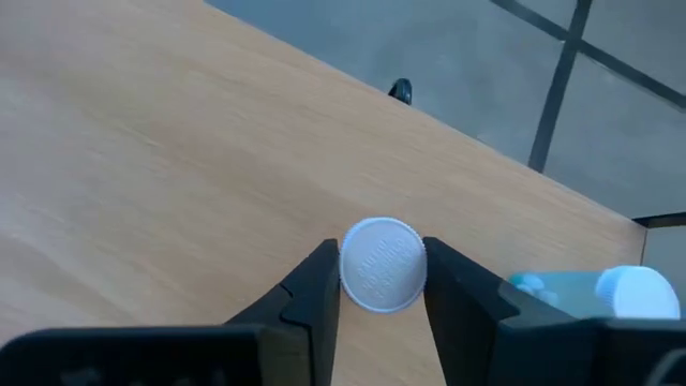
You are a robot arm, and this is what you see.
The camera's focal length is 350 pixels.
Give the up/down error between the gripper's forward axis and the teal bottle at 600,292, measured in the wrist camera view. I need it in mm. down by 19
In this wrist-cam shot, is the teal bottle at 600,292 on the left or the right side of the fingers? right
